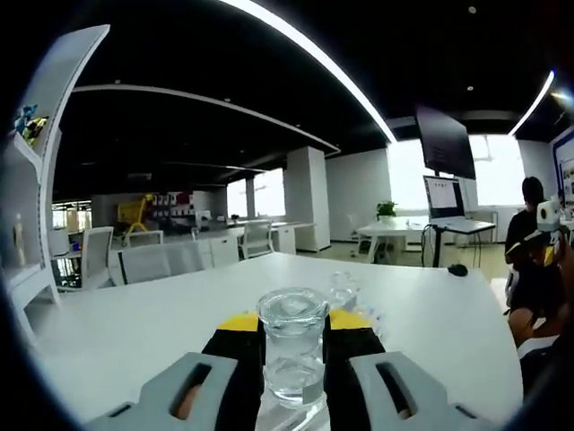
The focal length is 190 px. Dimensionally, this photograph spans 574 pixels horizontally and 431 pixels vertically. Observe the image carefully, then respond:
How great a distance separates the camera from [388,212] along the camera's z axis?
104.32 inches

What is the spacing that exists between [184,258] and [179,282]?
0.696ft

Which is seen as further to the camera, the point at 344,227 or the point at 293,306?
the point at 344,227

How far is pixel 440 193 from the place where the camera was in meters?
0.770

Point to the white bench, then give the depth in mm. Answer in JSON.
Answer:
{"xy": [161, 314], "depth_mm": 411}

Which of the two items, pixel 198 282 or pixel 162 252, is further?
pixel 162 252

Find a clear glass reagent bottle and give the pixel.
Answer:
[293,355]

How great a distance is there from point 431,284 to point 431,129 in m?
0.694

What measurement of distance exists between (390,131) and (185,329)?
4310 mm

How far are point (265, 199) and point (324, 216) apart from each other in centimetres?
207.1

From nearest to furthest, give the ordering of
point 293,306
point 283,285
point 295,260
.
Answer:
point 293,306
point 283,285
point 295,260

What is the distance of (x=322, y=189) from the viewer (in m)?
4.696

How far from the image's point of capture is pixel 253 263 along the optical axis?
40.26 inches

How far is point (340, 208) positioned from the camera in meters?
5.352

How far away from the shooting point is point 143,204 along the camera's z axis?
1.801 m

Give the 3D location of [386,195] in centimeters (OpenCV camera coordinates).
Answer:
(243.4, -61.4, 451.3)

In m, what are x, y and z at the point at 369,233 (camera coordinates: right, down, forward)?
(0.916, 0.181, 2.153)

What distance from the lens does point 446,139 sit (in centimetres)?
68.0

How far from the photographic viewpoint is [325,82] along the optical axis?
233.0 cm
